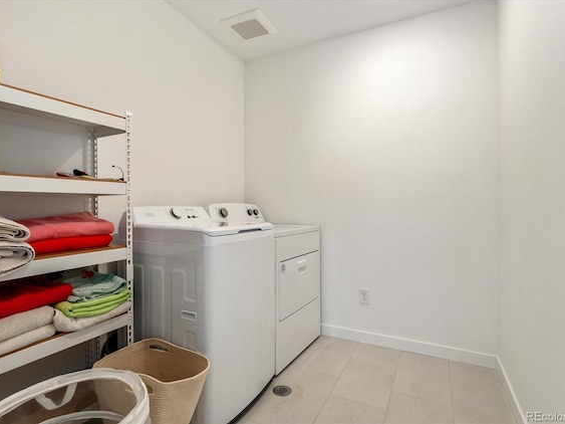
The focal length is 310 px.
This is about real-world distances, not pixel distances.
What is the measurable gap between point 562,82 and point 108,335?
6.97ft

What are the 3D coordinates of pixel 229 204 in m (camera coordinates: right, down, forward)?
(-0.41, -0.06, 2.40)

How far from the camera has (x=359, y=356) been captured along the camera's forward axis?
7.09 ft

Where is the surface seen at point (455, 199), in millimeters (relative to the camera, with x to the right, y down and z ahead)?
(1148, -84, 2133)

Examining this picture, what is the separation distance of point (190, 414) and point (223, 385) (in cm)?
20

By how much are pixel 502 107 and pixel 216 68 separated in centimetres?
201

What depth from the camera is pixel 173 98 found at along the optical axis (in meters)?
2.08

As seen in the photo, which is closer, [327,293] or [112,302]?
[112,302]

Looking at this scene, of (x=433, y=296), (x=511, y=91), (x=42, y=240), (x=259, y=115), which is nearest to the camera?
(x=42, y=240)

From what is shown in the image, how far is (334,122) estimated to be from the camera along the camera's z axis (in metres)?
2.49

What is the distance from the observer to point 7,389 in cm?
123

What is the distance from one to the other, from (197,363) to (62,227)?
76 cm

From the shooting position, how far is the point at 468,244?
6.91 feet

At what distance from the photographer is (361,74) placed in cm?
239

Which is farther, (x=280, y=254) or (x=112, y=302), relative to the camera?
(x=280, y=254)

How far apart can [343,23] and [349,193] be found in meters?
1.24

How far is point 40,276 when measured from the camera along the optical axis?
1.26 metres

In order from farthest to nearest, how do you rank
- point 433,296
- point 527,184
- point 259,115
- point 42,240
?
point 259,115, point 433,296, point 527,184, point 42,240

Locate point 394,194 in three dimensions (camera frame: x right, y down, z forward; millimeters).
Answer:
(811, -128, 2301)

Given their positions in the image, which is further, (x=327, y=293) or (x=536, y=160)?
(x=327, y=293)

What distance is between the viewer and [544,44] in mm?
1171

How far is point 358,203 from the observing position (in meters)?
2.42

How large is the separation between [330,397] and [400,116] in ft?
6.14
